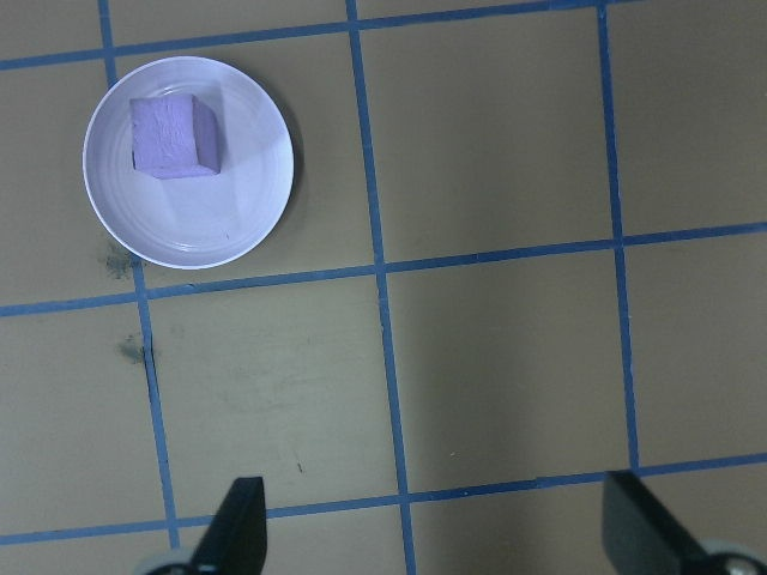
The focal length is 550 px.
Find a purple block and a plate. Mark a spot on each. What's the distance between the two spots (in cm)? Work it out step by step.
Purple block: at (174, 126), depth ≈ 47.8 cm
Plate: at (187, 222), depth ≈ 54.4 cm
Difference in the image plane ≈ 7.7 cm
Depth difference = 54.4 - 47.8 = 6.6 cm
Distance = sqrt(difference in the image plane^2 + depth difference^2) = sqrt(7.7^2 + 6.6^2) = 10.1 cm
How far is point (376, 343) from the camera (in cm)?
55.7
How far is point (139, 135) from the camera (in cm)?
47.8
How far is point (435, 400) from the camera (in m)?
0.561
